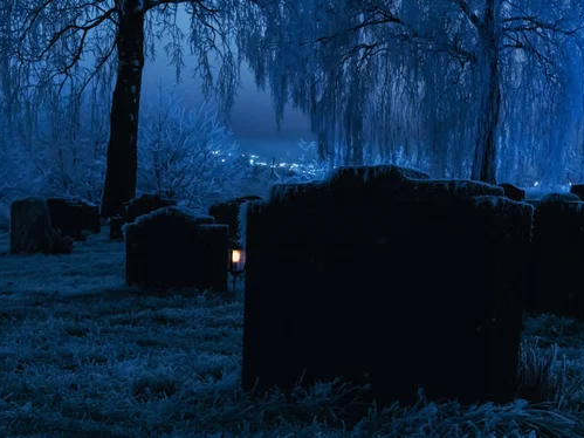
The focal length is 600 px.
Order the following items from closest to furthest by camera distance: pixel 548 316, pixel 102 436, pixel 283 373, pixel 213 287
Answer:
pixel 102 436, pixel 283 373, pixel 548 316, pixel 213 287

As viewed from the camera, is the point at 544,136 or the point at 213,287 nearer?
the point at 213,287

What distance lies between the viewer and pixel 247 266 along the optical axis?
9.38ft

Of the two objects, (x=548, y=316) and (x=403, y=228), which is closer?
(x=403, y=228)

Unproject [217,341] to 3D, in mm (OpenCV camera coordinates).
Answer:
(-538, 879, 4294)

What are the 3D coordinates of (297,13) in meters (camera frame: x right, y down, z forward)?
(0.12, -4.12, 11.98)

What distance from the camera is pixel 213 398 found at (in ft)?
8.86

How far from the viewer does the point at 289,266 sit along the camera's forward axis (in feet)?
9.06

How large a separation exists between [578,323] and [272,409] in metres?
3.46

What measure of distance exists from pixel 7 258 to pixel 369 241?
8.15 meters

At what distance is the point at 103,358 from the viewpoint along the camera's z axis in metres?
3.58

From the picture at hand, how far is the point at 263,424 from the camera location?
7.94ft

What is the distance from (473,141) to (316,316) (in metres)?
10.2

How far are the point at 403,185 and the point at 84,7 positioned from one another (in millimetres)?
13389

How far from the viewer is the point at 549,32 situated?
11.6 meters

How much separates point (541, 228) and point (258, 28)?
873 centimetres

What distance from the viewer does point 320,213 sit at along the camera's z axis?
8.91 feet

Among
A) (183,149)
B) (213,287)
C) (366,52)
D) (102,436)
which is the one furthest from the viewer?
(183,149)

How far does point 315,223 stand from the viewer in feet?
8.93

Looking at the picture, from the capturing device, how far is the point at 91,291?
20.3ft

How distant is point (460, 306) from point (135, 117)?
1224 cm

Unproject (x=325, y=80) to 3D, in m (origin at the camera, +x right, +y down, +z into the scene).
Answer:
(0.77, -3.15, 13.56)
